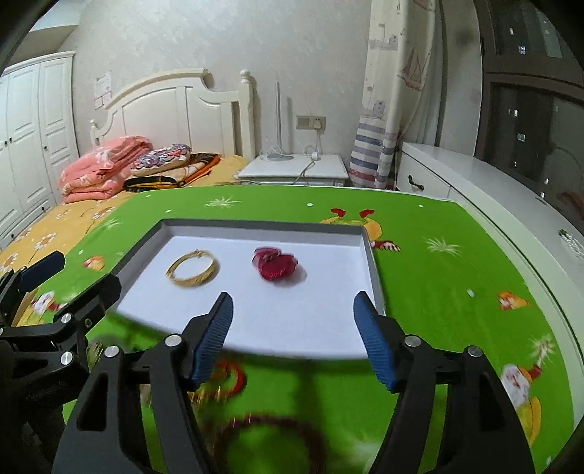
- Would it be wrong to say the part of the green cloth at (x=441, y=288) is in the left half of the picture?
- yes
- If you guide a person sharing the camera's view toward the green cloth at (x=441, y=288) by clock directions, with 12 straight ahead, is it closer to 3 o'clock or 9 o'clock?
- 3 o'clock
